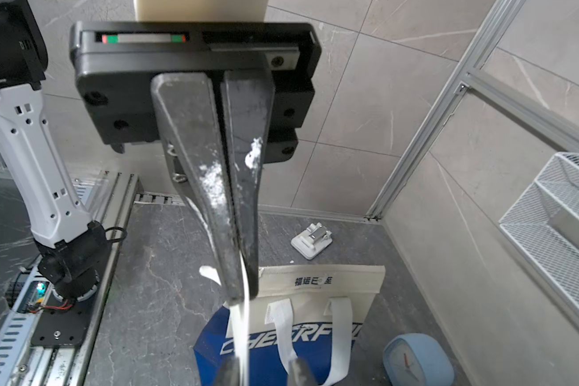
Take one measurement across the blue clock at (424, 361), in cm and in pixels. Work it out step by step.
Real size: about 10.6 cm
Opposite edges: (390, 379), (444, 352)
Size in the image = sqrt((444 - 390)^2 + (379 - 352)^2) = 60 px
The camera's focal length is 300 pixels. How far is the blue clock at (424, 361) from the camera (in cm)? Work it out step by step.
Depth = focal length * real size / size in the image = 300 * 10.6 / 60 = 53.0 cm
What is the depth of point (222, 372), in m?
0.084
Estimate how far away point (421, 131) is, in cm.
79.4
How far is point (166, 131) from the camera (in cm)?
10.9
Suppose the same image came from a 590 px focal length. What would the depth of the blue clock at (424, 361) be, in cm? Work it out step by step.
Depth = focal length * real size / size in the image = 590 * 10.6 / 60 = 104.2 cm
